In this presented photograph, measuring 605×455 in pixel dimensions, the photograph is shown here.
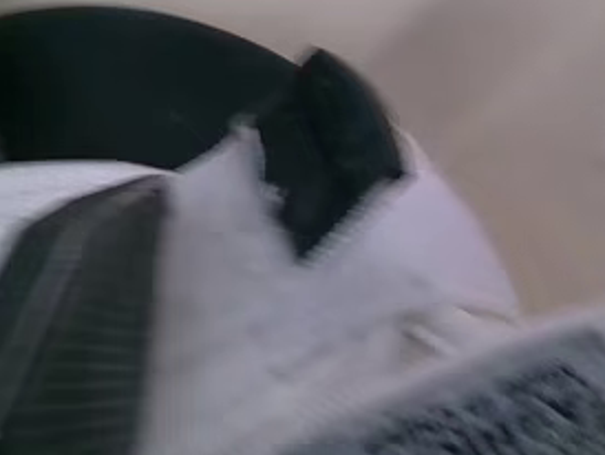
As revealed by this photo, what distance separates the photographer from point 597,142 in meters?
0.14

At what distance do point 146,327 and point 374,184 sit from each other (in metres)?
0.03

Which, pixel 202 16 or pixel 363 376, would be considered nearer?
pixel 363 376

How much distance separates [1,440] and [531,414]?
1.68 inches

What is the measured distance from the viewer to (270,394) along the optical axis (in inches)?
3.69

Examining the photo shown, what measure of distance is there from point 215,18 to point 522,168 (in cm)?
6.4

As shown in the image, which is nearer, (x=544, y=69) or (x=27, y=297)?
(x=27, y=297)

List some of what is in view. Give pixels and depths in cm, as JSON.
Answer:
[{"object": "printed label", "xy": [511, 445], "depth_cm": 7.5}]

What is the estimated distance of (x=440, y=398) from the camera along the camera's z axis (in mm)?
80

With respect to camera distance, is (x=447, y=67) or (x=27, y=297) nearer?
(x=27, y=297)

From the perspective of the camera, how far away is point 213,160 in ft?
0.37

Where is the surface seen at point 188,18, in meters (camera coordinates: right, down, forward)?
(-0.021, -0.039, 0.159)

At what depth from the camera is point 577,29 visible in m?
0.15

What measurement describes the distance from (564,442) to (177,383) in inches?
1.64

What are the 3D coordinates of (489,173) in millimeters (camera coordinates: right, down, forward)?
(32, -9, 145)

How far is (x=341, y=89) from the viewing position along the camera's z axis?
9.9 cm

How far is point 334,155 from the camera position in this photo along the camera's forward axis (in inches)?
3.85

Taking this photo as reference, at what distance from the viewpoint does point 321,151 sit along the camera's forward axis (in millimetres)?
99
